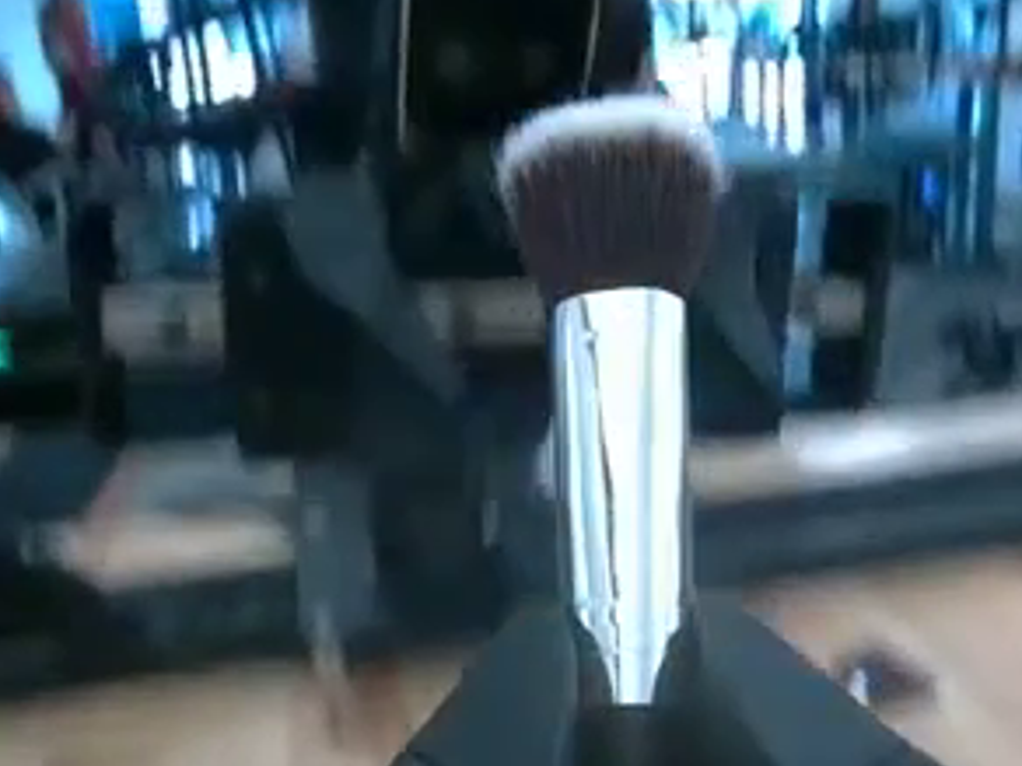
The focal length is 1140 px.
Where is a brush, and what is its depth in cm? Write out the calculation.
Location: (607, 166)
Edge pixels: (598, 99), (682, 624)
Apparent size = sqrt((682 - 598)^2 + (624 - 99)^2) = 532 px
Actual size ≈ 5.1 cm
Depth = focal length * actual size / apparent size = 1140 * 5.1 / 532 = 10.9 cm
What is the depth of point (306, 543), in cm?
52.8
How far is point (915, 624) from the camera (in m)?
0.467
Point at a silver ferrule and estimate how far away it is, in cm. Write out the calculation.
Location: (614, 330)
Edge pixels: (616, 292), (629, 705)
Apparent size = sqrt((629 - 616)^2 + (705 - 292)^2) = 413 px
Actual size ≈ 3.8 cm
Depth = focal length * actual size / apparent size = 1140 * 3.8 / 413 = 10.5 cm
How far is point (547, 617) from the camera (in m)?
0.102
